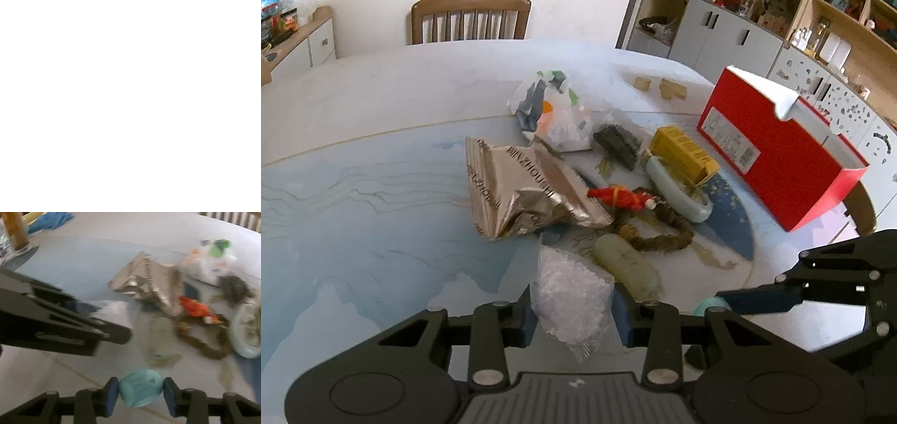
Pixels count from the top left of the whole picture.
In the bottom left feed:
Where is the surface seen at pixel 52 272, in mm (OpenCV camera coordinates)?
(-162, -97, 362)

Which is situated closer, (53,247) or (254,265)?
(254,265)

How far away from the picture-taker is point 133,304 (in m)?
0.27

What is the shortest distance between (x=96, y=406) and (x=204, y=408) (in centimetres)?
5.4

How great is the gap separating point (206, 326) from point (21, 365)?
0.26m

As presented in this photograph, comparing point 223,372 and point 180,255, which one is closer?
point 223,372

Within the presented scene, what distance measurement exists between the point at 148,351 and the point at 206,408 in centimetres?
14.7

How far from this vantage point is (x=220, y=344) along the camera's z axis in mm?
208

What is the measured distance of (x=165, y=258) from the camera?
0.35 metres

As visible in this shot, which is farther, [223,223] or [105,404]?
[223,223]

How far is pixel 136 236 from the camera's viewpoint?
1.428ft

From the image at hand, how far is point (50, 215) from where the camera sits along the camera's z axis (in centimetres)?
57.4

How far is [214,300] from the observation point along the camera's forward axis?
0.26 metres

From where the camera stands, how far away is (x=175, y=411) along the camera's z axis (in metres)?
0.09

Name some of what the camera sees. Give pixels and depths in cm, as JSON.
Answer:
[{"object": "teal ball", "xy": [140, 390], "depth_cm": 11.8}]

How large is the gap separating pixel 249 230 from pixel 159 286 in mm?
469

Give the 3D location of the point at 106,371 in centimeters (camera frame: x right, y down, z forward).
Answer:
(-2.7, 5.9, 20.6)

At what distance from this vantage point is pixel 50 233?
545mm
